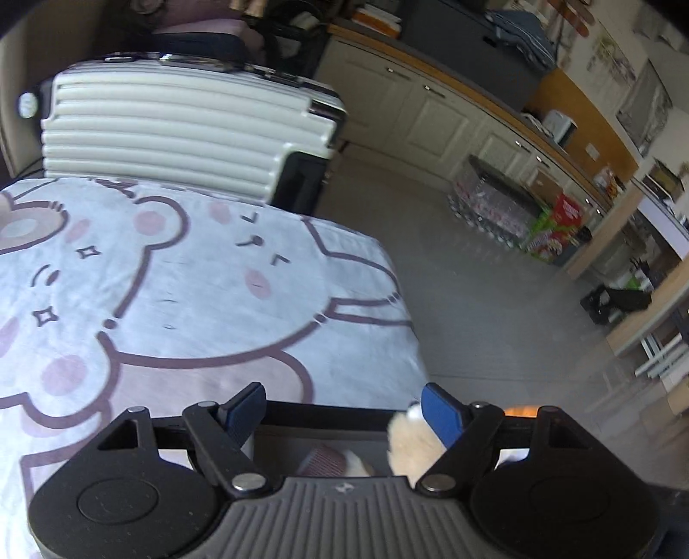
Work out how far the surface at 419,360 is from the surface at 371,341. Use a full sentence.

The surface at 419,360 and the surface at 371,341 are 2.7 in apart.

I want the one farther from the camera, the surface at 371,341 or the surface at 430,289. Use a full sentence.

Of the surface at 371,341 and the surface at 430,289, the camera is farther from the surface at 430,289.

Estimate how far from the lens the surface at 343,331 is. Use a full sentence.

Along the camera's viewing axis, the surface at 343,331 is 14.4 in out.

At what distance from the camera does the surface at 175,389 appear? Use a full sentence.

The z-distance from the camera to the surface at 175,389 is 9.7 in.

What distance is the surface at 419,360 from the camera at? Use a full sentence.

The surface at 419,360 lies at roughly 15.4 in from the camera.

